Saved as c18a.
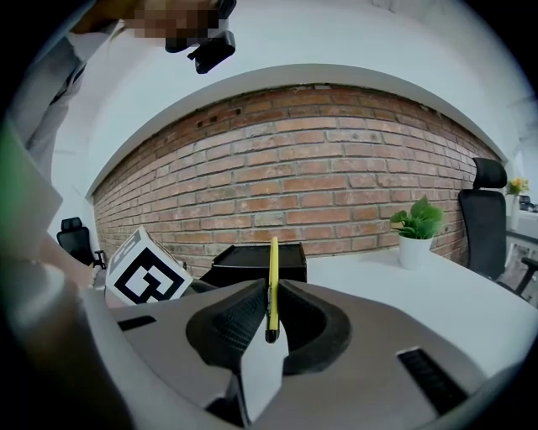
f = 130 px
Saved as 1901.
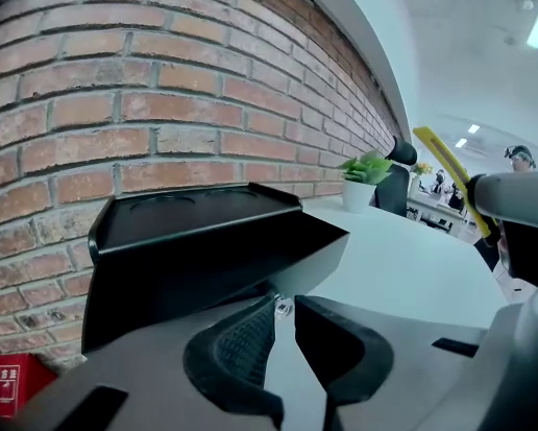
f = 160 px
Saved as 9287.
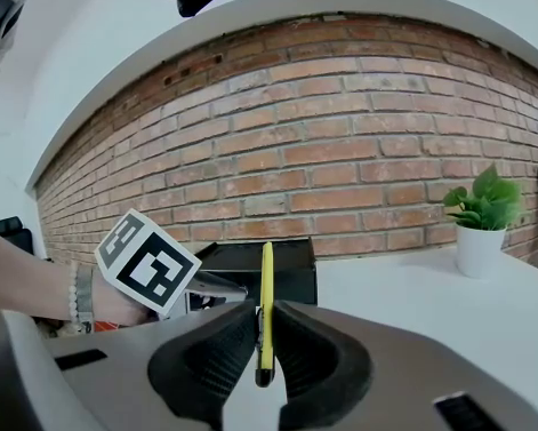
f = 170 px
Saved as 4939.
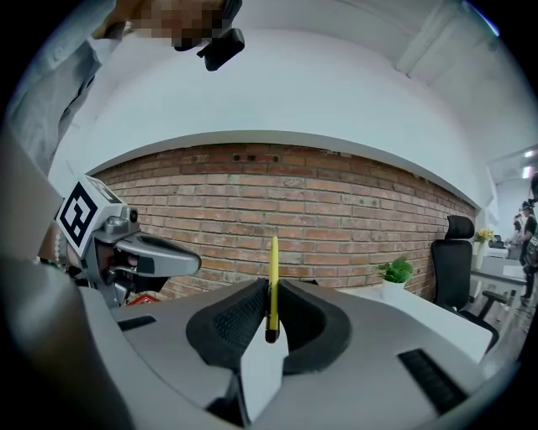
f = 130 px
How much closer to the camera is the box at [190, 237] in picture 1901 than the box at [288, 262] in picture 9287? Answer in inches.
6.4
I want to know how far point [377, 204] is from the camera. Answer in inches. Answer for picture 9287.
15.7
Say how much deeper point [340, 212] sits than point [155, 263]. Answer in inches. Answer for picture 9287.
11.2
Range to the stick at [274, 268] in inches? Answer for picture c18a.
4.8
